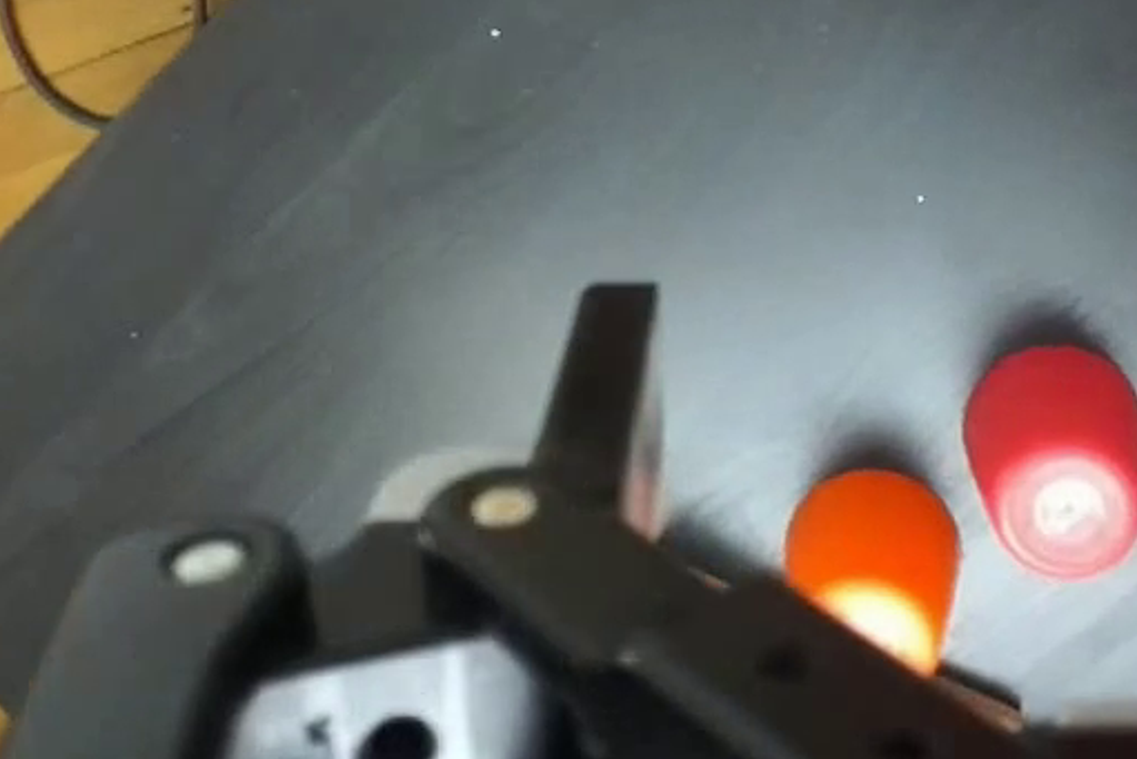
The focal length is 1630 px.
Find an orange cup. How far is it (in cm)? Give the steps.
Location: (871, 530)
Endpoints: (800, 503), (953, 598)
Size in pixels = sqrt((953 - 800)^2 + (598 - 503)^2) = 180 px
Actual size: about 7.5 cm
Depth = focal length * actual size / size in pixels = 1630 * 7.5 / 180 = 67.9 cm
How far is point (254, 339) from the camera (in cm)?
70.8
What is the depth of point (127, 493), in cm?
72.9
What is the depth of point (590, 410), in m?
0.130
